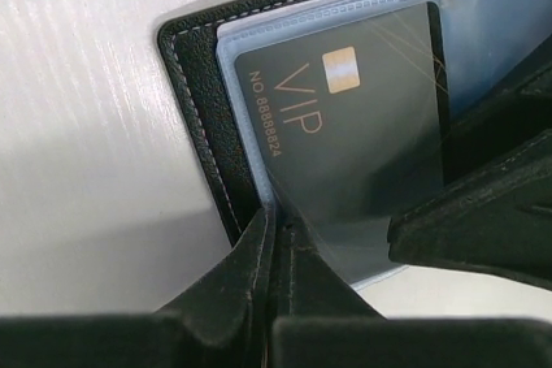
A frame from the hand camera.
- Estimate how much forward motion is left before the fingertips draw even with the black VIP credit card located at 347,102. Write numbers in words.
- Two centimetres
